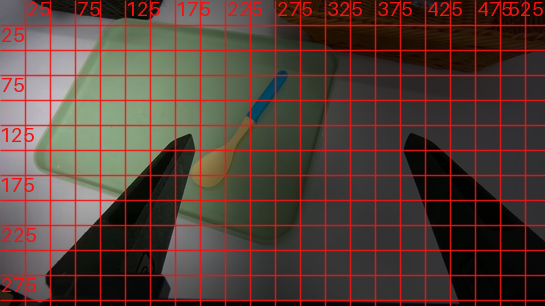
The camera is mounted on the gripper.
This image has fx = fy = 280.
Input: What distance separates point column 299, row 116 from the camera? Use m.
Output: ~0.353 metres
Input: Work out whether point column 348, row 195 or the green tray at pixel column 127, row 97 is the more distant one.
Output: the green tray at pixel column 127, row 97
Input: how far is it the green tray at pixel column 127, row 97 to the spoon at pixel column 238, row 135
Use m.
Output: ~0.190 metres
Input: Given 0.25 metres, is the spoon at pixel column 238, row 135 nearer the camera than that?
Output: no
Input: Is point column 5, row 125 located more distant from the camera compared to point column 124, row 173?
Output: yes
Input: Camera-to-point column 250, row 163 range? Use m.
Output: ~0.341 metres
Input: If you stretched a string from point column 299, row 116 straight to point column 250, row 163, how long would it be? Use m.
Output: ~0.087 metres
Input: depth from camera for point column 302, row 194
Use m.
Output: ~0.317 metres
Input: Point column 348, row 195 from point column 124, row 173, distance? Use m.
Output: ~0.287 metres
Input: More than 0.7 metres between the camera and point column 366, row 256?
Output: no
